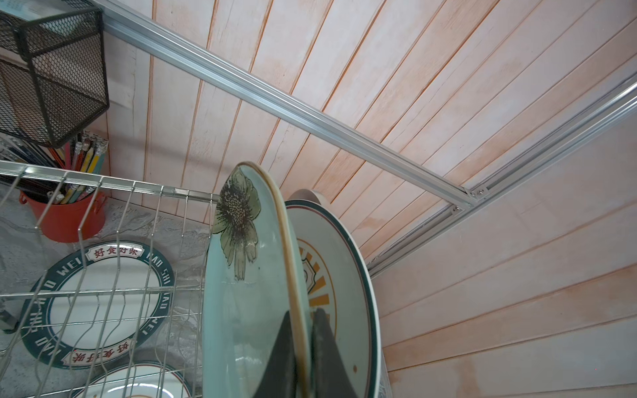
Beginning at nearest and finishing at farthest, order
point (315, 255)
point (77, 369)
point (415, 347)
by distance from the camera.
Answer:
point (315, 255), point (77, 369), point (415, 347)

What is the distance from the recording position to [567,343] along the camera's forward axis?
36.9 cm

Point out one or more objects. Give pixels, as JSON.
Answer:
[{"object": "green-banded plate", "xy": [103, 310]}]

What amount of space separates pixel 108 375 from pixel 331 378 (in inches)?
18.71

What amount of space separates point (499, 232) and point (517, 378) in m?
0.253

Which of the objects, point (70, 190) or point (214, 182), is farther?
point (214, 182)

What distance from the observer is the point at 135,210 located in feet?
1.709

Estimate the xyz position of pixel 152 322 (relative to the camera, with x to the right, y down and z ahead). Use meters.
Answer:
(-0.269, 0.214, 0.400)

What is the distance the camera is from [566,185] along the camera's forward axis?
0.420 metres

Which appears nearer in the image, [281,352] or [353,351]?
[281,352]

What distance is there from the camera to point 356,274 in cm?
14.2

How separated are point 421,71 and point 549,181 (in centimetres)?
34.2

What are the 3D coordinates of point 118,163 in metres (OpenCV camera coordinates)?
(-0.391, -0.064, 0.474)

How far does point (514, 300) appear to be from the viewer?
440mm

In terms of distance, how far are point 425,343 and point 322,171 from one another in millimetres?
488

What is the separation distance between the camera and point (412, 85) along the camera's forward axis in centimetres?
38.6

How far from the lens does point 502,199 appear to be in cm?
50.0

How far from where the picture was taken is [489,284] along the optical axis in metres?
0.484
